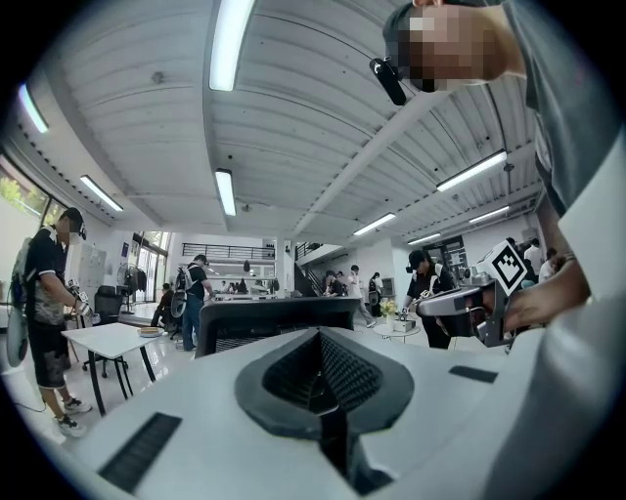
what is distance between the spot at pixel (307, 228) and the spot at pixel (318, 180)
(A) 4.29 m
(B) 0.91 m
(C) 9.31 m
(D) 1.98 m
D
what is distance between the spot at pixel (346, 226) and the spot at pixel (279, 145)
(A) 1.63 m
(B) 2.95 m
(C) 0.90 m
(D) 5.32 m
B
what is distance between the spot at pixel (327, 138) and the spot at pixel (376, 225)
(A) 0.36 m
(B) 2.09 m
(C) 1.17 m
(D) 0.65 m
B
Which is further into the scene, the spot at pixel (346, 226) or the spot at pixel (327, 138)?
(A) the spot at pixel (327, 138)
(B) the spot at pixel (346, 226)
B
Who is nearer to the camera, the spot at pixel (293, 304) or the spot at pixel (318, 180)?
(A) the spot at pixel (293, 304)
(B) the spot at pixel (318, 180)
A
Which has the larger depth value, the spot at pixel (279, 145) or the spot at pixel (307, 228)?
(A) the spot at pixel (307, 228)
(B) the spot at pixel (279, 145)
A
